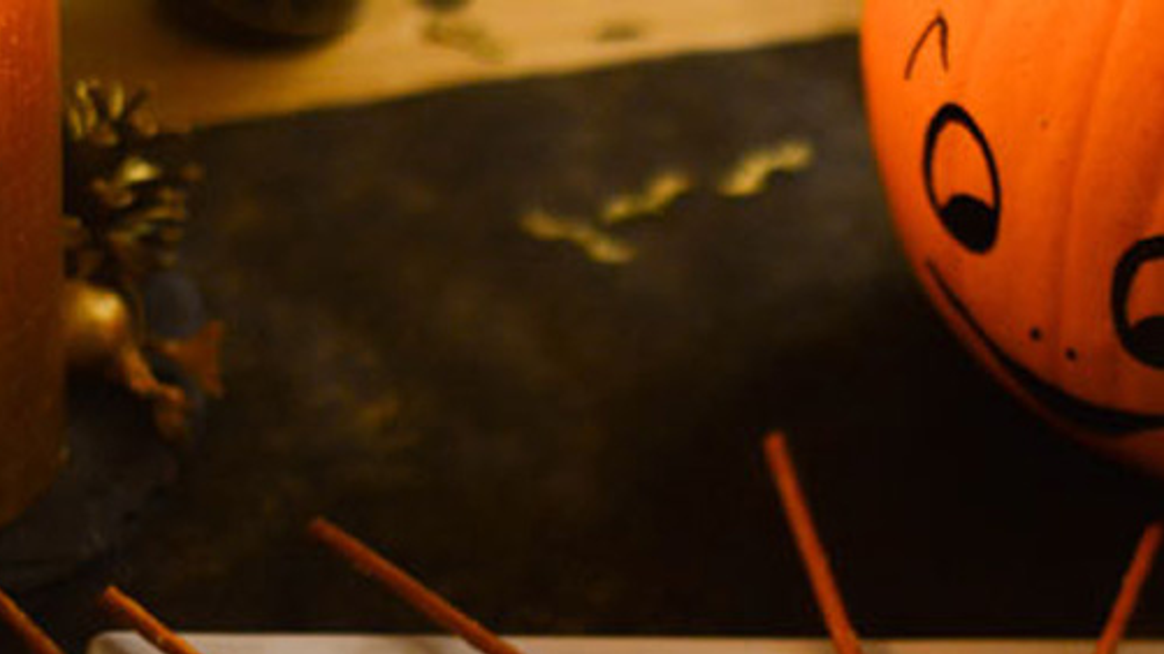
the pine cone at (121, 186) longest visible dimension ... 4 centimeters.
